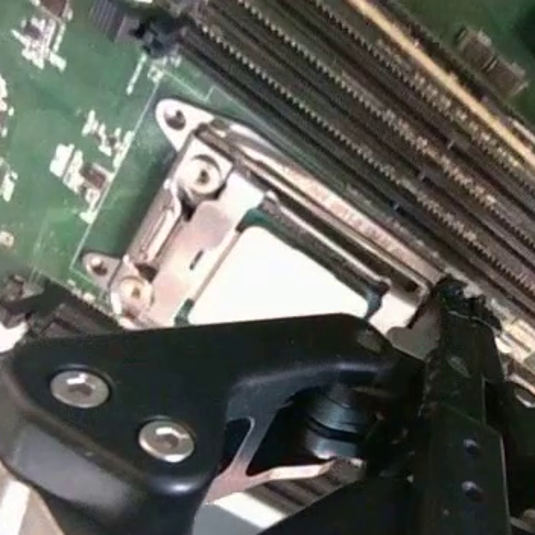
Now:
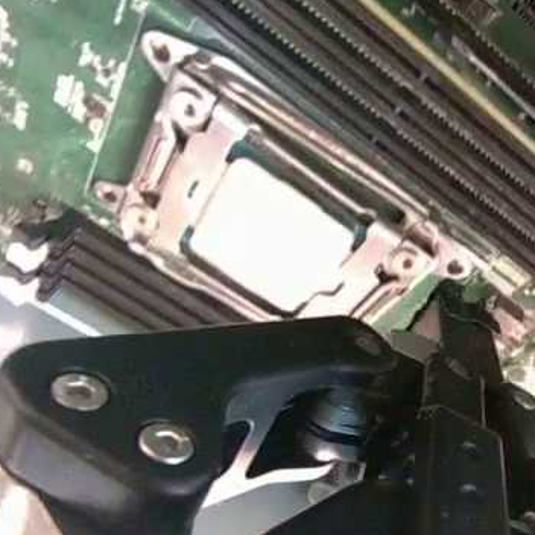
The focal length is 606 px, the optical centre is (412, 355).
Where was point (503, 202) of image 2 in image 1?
[523, 266]
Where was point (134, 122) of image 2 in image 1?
[136, 192]
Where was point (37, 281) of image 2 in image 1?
hidden
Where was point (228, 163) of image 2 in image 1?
[238, 232]
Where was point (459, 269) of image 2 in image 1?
hidden
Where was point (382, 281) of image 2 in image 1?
hidden
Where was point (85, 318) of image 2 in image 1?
hidden
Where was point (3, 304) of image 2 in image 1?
out of view
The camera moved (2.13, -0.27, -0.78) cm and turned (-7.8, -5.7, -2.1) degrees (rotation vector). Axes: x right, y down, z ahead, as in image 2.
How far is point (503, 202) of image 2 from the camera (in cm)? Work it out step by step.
Same point in image 1: (523, 266)
Lens distortion: small
Corrected for the turn = (523, 266) rotated by (7.8, 5.7, 2.1) degrees = (596, 182)
Parallax in x = 596 - 503 = 93 px
Pixels from centre = 596 - 412 = 184 px
Depth = (focal length * move right - pixels from centre * move ahead) / parallax = (606 * 2.13 - 184 * (-0.78)) / 93 = (1290.78 - (-143.52)) / 93 = 1434.3 / 93 = 15.4 cm
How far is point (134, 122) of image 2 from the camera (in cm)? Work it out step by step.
Same point in image 1: (136, 192)
Lens distortion: small
Corrected for the turn = (136, 192) rotated by (7.8, 5.7, 2.1) degrees = (202, 99)
Parallax in x = 202 - 134 = 68 px
Pixels from centre = 202 - 412 = -210 px
Depth = (focal length * move right - pixels from centre * move ahead) / parallax = (606 * 2.13 - (-210) * (-0.78)) / 68 = (1290.78 - 163.8) / 68 = 1126.98 / 68 = 16.6 cm
